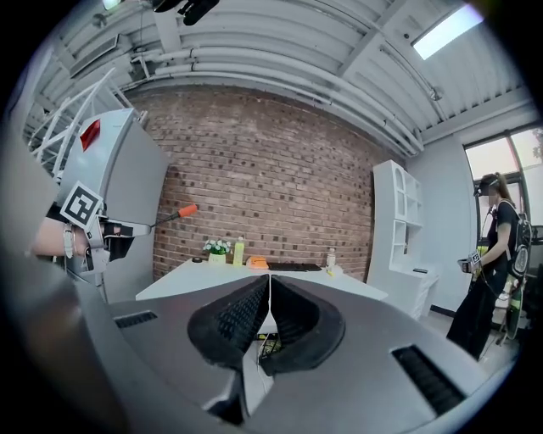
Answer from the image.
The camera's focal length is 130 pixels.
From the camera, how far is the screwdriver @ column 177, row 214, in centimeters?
It's about 29.7 cm away.
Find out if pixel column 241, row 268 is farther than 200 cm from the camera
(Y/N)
N.
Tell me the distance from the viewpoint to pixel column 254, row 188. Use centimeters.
Roughly 102.3 cm.
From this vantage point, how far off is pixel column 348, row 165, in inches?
Roughly 49.5 in.
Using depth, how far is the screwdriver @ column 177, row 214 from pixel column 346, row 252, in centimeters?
Somewhere around 140.7 cm.
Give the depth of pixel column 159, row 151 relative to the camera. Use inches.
I'd say 26.2 in.
